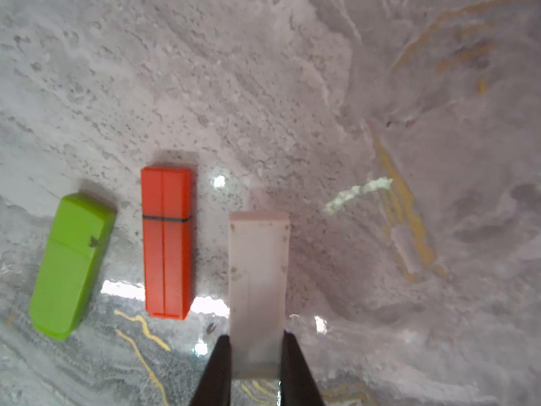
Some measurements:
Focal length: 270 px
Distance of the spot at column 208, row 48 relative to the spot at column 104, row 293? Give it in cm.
10.0
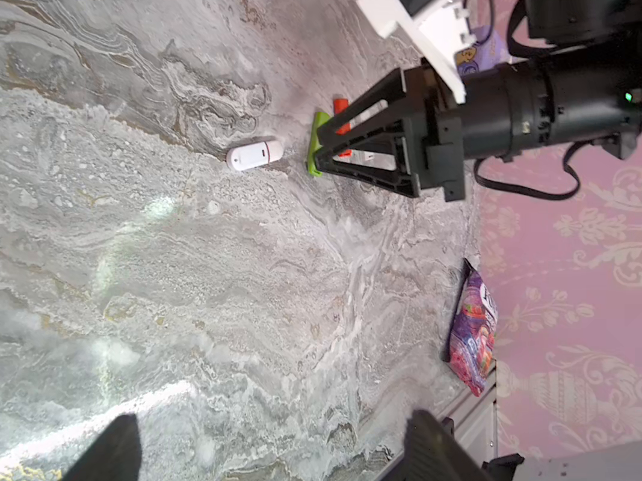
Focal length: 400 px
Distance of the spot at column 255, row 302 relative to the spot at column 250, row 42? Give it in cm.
20.2
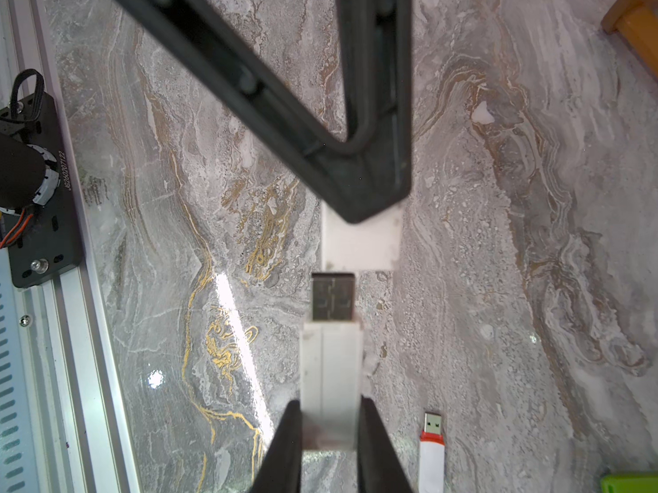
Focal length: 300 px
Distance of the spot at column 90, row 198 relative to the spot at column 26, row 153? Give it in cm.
6.1
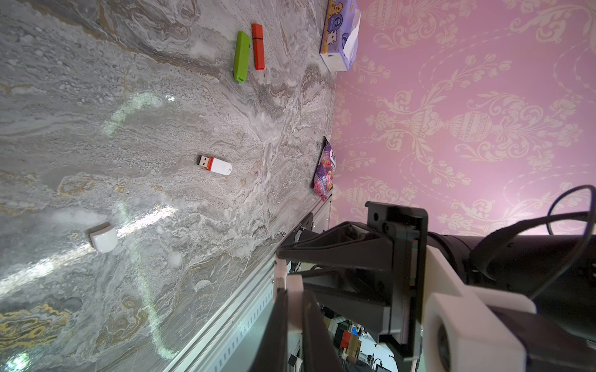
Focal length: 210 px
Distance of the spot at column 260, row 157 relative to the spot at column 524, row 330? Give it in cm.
34.8
